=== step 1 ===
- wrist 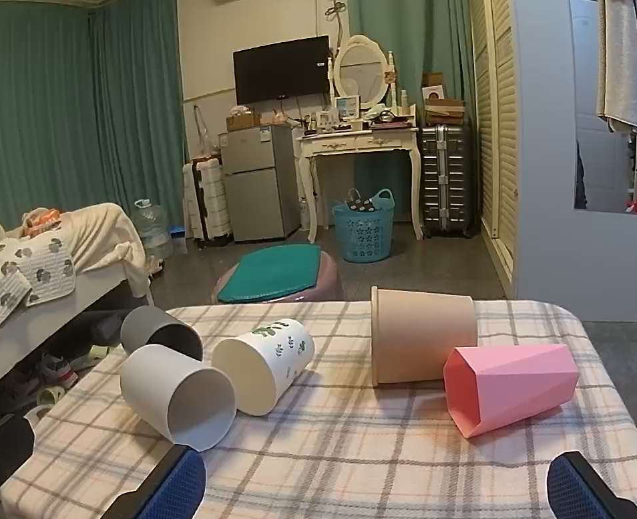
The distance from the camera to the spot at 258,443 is 30.2 cm.
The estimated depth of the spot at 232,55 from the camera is 290.7 cm.
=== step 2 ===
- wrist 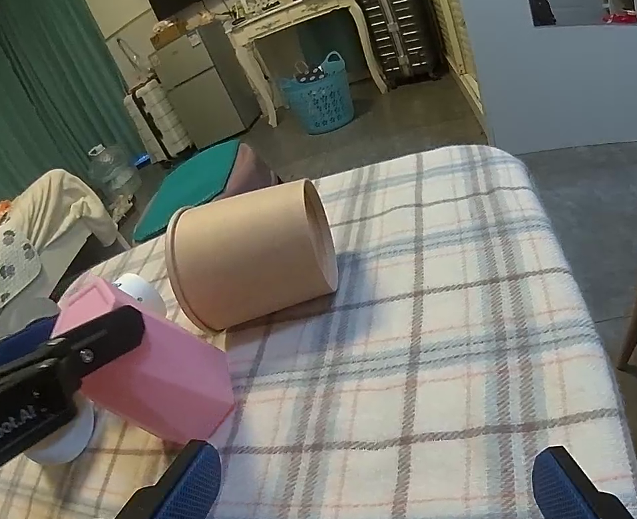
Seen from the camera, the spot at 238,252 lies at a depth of 22.8 cm.
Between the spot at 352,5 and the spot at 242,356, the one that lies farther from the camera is the spot at 352,5.
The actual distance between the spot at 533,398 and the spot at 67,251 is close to 176.0 cm.
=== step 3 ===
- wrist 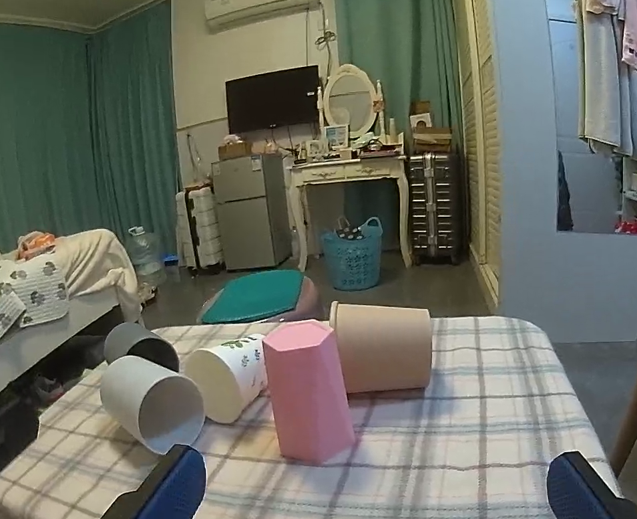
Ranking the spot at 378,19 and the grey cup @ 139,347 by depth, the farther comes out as the spot at 378,19.
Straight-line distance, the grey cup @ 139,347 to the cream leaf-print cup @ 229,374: 13.2 cm.
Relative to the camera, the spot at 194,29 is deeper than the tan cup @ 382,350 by 264.6 cm.
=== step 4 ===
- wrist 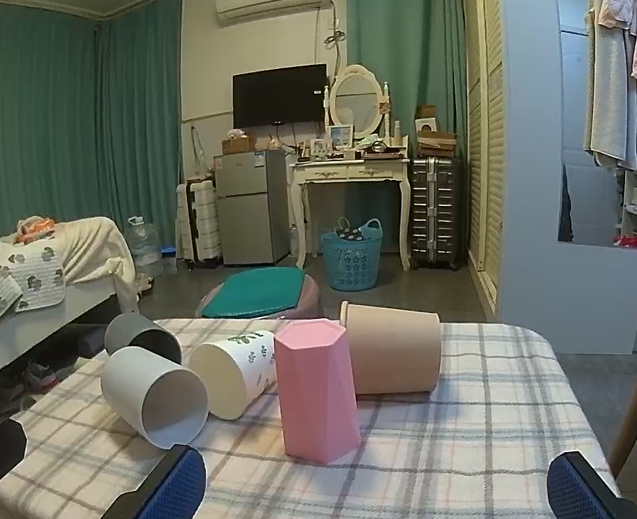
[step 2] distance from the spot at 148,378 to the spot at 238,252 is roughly 8.4 cm
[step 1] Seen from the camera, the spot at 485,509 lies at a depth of 20.4 cm.
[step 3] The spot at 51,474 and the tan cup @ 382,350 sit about 33.8 cm from each other.
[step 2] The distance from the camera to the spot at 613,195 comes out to 96.1 cm.
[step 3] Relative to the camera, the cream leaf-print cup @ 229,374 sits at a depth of 33.4 cm.
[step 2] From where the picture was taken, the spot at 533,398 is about 15.5 cm away.
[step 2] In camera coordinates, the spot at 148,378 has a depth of 18.5 cm.
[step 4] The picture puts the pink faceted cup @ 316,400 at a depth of 27.4 cm.
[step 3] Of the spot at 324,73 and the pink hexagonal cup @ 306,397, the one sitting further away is the spot at 324,73.
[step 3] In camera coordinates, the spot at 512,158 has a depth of 124.5 cm.
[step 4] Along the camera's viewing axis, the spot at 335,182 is 255.8 cm out.
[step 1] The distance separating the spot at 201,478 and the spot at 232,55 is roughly 333.3 cm.
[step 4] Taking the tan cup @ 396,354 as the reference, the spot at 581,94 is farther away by 81.1 cm.
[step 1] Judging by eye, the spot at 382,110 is 253.3 cm from the camera.
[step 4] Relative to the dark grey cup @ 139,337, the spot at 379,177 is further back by 207.8 cm.
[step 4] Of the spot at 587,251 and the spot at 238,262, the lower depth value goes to the spot at 587,251.
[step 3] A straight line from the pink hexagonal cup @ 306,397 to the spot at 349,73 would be 280.9 cm long.
